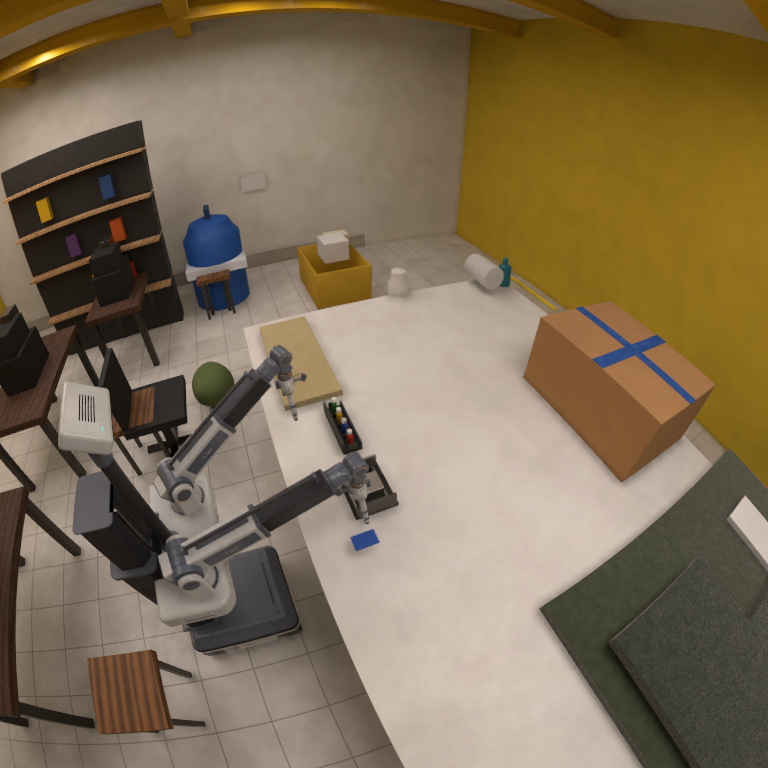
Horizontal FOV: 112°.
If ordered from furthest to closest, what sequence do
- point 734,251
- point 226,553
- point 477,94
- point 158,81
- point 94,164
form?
point 477,94
point 158,81
point 94,164
point 734,251
point 226,553

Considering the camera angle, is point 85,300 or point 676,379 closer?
point 676,379

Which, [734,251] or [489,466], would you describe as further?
[734,251]

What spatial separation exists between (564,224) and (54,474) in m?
5.471

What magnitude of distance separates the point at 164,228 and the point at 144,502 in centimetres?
423.5

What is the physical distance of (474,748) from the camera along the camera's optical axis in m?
0.794

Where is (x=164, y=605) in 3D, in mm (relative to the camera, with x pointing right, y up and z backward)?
(-732, -739, -1018)

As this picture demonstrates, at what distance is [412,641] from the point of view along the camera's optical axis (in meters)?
1.083

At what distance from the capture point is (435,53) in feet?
12.525

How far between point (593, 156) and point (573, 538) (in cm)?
362.0

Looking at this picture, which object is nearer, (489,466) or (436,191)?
(489,466)

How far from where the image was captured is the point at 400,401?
6.315ft

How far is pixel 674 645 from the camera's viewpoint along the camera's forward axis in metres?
0.846

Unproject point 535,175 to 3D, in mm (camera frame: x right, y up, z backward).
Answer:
(1772, 2438, -3899)

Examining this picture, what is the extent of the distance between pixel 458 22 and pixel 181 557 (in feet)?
16.174

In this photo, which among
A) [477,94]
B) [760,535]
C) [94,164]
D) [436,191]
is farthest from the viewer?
[436,191]

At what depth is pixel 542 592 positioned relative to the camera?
1191 millimetres

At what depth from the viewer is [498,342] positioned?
7.604 feet

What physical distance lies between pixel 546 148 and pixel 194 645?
5.216 meters

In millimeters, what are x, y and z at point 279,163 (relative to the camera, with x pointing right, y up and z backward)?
(-1276, 2693, -4147)

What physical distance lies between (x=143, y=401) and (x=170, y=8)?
10.050 ft

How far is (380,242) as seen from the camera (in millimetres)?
5442

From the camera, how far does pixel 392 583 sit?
124.3cm
